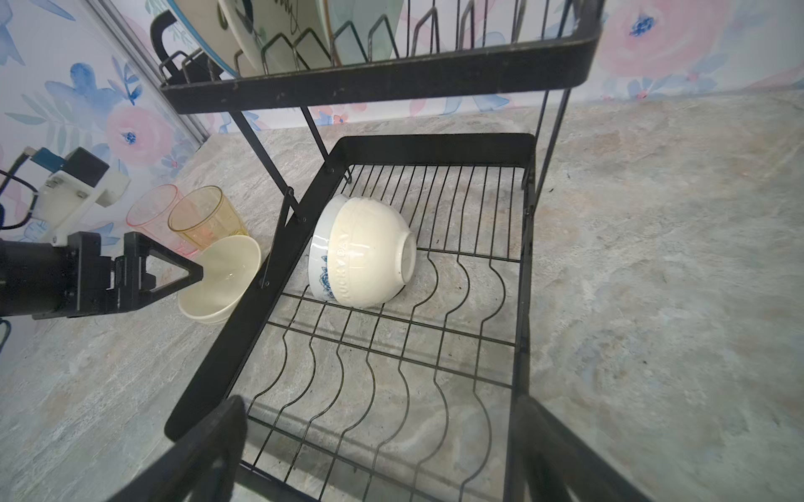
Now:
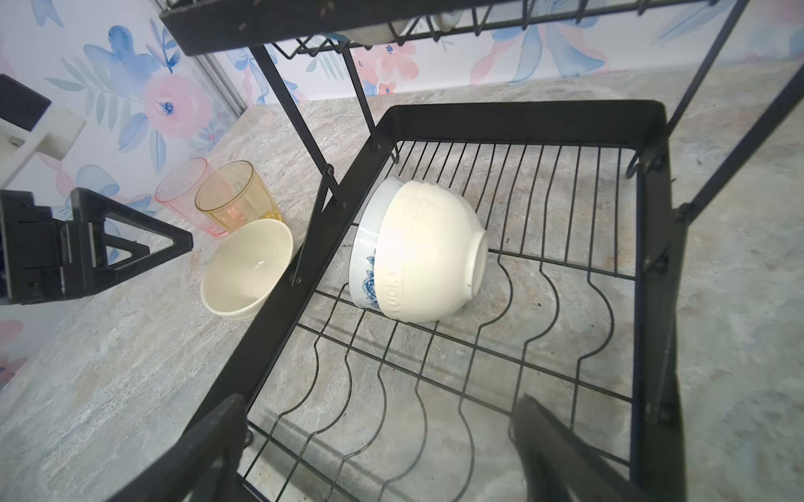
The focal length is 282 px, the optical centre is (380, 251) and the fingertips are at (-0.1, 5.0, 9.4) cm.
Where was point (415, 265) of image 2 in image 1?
[356, 259]
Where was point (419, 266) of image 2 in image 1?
[359, 259]
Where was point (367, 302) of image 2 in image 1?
[324, 294]
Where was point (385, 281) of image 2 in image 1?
[335, 273]
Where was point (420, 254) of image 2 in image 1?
[360, 251]
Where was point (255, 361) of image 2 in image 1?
[229, 360]
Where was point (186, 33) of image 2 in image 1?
[180, 101]
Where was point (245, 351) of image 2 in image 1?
[218, 352]
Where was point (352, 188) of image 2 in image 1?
[310, 205]
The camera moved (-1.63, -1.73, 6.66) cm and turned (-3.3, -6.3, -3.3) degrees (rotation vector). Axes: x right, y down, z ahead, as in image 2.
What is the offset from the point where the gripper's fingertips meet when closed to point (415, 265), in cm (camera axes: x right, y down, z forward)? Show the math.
Same point in image 1: (356, 259)
Lens distortion: small
Corrected for the turn = (356, 259) rotated by (3.3, 6.3, 3.3) degrees = (387, 242)
Shift in x = 387 - 415 = -28 px
Pixels from centre = 387 - 380 = 7 px
Depth = (focal length × move right - pixels from centre × move ahead) / shift = (282 × (-1.63) - 7 × 6.66) / (-28) = (-459.66 - 46.62) / (-28) = -506.28 / (-28) = 18.1 cm
Right of the camera = (x - centre x) × depth / focal length = (415 - 380) × 18.1 / 282 = 2.2 cm
Down from the camera = (y - centre y) × depth / focal length = (265 - 251) × 18.1 / 282 = 0.9 cm
Offset = (right, down, depth) - fingertips = (2.2, 0.9, 18.1) - (-0.1, 5.0, 9.4) = (2.3, -4.1, 8.7) cm
Between the fingers? no
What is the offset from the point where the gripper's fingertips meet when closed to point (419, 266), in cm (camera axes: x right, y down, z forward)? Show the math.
Same point in image 1: (359, 259)
Lens distortion: small
Corrected for the turn = (359, 259) rotated by (3.3, 6.3, 3.3) degrees = (390, 242)
Shift in x = 390 - 419 = -29 px
Pixels from centre = 390 - 380 = 10 px
Depth = (focal length × move right - pixels from centre × move ahead) / shift = (282 × (-1.63) - 10 × 6.66) / (-29) = (-459.66 - 66.6) / (-29) = -526.26 / (-29) = 18.1 cm
Right of the camera = (x - centre x) × depth / focal length = (419 - 380) × 18.1 / 282 = 2.5 cm
Down from the camera = (y - centre y) × depth / focal length = (266 - 251) × 18.1 / 282 = 1.0 cm
Offset = (right, down, depth) - fingertips = (2.5, 1.0, 18.1) - (-0.1, 5.0, 9.4) = (2.6, -4.0, 8.7) cm
Between the fingers? no
